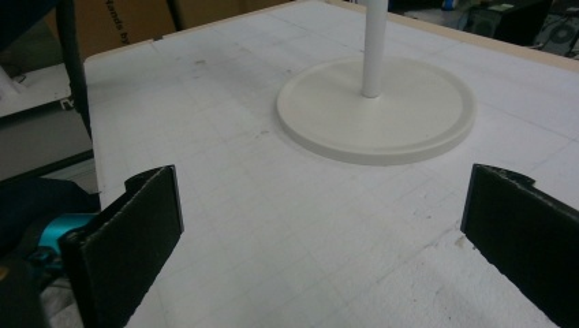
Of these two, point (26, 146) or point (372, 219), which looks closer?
point (372, 219)

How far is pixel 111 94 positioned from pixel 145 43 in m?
0.215

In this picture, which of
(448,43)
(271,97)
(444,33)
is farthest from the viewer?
(444,33)

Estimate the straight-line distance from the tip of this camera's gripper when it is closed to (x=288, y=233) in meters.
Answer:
0.110

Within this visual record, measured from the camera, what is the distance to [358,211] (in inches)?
8.70

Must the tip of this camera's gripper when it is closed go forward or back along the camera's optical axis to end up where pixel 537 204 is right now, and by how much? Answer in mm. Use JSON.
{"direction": "back", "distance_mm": 44}

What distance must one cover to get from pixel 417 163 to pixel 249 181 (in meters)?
0.144

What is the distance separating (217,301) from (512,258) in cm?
15.7

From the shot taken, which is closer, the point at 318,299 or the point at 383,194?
the point at 318,299

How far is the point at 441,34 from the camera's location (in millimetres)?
458

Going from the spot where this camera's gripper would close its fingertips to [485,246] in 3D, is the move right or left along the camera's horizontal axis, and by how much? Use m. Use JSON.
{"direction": "right", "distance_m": 0.048}

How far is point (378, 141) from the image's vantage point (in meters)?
0.262

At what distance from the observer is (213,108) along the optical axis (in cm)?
35.7

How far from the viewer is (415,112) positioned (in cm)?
29.0

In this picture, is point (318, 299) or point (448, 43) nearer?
point (318, 299)

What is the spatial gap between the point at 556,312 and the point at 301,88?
0.313 m

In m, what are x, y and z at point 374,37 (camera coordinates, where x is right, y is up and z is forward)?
(0.082, 0.120, 0.282)

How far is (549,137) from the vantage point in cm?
25.8

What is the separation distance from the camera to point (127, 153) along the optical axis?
30.6 centimetres

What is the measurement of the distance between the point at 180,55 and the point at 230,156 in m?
0.312

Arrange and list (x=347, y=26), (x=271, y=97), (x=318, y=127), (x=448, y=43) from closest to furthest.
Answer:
1. (x=318, y=127)
2. (x=271, y=97)
3. (x=448, y=43)
4. (x=347, y=26)

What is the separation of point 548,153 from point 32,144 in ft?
6.521

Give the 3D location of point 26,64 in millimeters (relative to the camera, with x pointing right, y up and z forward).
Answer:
(-1885, 708, 2118)

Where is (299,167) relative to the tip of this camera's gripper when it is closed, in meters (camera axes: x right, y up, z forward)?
(0.001, 0.003, 0.151)

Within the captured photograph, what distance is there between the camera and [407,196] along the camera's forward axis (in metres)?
0.226

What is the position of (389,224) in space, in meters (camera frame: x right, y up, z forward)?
(0.071, -0.043, 0.208)

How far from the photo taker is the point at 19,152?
57.62 inches
